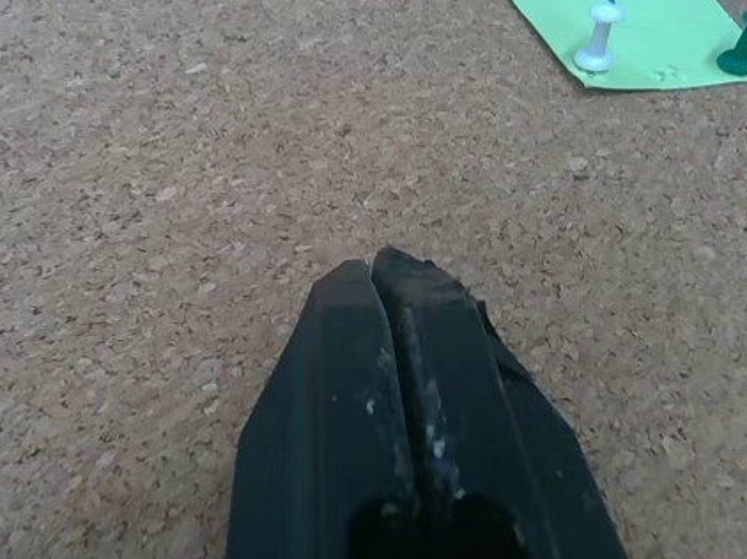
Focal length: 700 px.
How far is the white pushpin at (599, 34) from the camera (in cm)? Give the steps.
Real span ≈ 1.5 cm
Endpoints: (589, 71), (608, 3)
Apparent span = √((608 - 589)² + (71 - 3)²) = 71 px
Distance = focal length · real span / apparent span = 700 · 1.5 / 71 = 14.8 cm
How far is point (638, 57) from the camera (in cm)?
15.6
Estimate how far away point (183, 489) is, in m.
0.090
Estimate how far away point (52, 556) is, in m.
0.084
